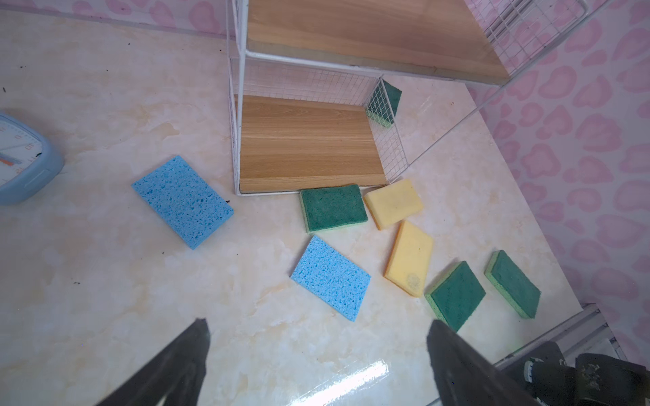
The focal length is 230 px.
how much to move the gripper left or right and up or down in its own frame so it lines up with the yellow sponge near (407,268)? Right: 6.3 inches / down: 7.6 inches
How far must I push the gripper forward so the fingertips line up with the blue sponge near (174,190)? 9.5 inches
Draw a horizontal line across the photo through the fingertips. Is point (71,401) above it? No
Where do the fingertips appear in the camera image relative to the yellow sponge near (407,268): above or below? Below
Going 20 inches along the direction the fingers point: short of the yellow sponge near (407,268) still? No
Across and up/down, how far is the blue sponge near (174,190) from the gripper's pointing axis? Left: 8.2 inches / down: 1.9 inches
